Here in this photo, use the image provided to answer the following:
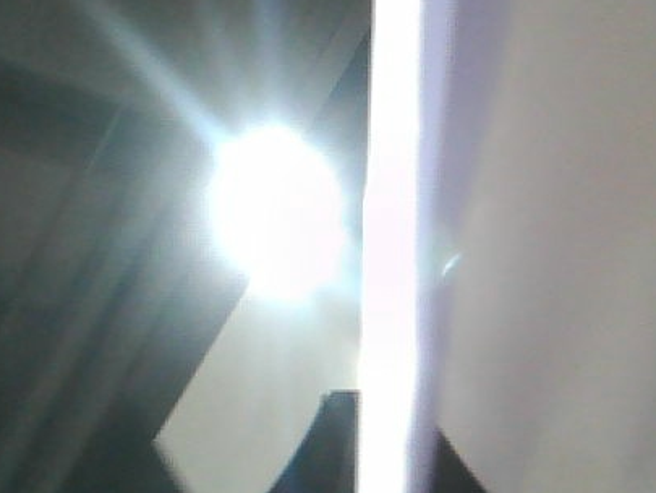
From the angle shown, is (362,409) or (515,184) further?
(515,184)

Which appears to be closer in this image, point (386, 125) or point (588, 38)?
point (386, 125)

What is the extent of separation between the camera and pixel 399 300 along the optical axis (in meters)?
0.16

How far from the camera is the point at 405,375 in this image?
0.17 meters

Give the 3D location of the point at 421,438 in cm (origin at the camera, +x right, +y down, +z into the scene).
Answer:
(1.2, 2.5, 10.4)

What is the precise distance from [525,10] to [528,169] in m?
0.15

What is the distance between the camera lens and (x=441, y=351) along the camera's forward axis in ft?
2.32

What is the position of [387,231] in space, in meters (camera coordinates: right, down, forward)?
(0.010, -0.002, 0.129)

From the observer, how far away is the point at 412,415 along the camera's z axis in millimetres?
105

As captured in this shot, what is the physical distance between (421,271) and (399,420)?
0.02 metres

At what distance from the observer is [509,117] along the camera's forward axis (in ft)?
2.30

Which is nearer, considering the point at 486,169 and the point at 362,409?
the point at 362,409

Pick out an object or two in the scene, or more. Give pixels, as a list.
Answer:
- glaring light (276, 208)

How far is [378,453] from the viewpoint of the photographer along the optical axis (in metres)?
0.10

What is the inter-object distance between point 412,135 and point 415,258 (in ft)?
0.12

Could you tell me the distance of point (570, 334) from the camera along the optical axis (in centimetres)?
61.2

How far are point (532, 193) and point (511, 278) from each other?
0.240ft

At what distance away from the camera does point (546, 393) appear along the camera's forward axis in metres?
0.62
